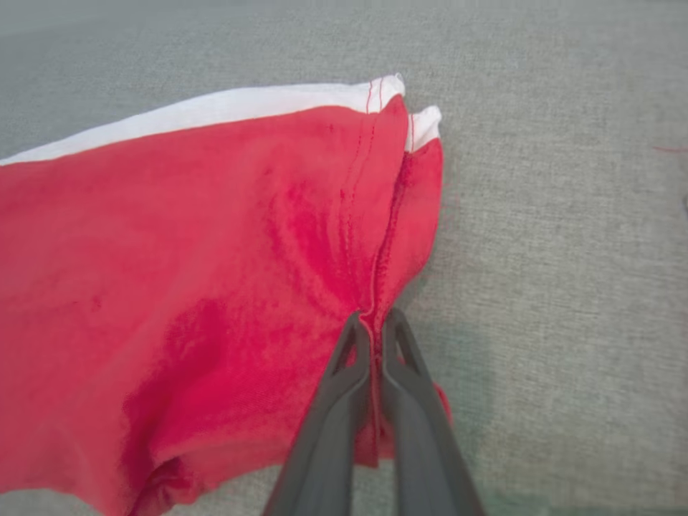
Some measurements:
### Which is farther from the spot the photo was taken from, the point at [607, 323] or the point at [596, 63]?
The point at [596, 63].

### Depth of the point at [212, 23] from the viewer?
24.1 centimeters.

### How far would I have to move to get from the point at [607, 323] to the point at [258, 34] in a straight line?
23.6 centimeters.

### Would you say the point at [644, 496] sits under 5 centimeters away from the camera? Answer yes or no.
No.

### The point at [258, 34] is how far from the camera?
22.2 centimeters.

